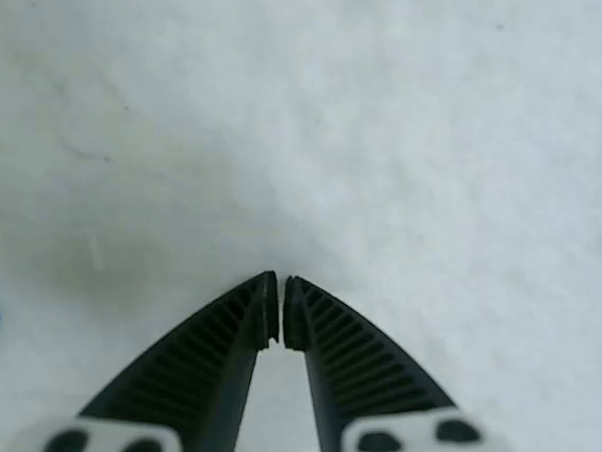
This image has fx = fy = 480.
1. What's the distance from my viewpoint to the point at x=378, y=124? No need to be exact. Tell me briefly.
Relative to the camera, the point at x=378, y=124 sits at a depth of 11 cm.
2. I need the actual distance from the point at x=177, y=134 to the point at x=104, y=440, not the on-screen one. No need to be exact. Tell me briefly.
The estimated distance from the point at x=104, y=440 to the point at x=177, y=134 is 6 cm.
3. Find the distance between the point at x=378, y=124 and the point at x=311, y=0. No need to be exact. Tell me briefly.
The 3D distance between the point at x=378, y=124 and the point at x=311, y=0 comes to 3 cm.
